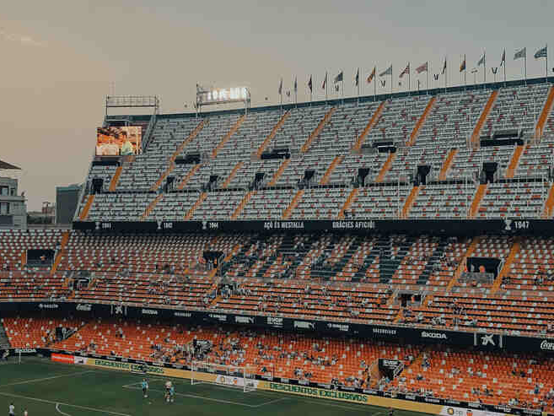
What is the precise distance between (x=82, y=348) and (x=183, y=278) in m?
12.5

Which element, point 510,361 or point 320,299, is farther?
point 320,299

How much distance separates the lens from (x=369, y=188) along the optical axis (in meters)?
78.2

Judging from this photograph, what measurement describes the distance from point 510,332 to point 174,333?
3329cm

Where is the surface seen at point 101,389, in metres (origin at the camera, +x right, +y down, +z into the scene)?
(-14.88, 15.39, 61.99)

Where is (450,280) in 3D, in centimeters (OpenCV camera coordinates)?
(1508, 630, 6390)

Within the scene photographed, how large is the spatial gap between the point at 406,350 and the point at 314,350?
8470 millimetres

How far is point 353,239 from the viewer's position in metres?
74.4

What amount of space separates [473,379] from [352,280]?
637 inches

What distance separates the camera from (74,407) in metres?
55.8

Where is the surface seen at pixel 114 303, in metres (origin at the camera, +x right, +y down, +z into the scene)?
(-16.59, 9.72, 74.50)

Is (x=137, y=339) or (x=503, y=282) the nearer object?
(x=503, y=282)

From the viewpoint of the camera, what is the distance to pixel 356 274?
68.9 meters

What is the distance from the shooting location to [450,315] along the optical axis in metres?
59.5

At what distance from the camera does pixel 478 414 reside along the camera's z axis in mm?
51757

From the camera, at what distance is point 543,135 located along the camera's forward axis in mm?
77004

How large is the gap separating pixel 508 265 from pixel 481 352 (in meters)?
8.99

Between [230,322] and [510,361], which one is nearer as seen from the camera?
[510,361]

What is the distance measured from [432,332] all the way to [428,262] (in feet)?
34.6

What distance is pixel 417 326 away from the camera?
59089 millimetres

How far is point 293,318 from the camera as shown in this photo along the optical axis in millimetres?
64593
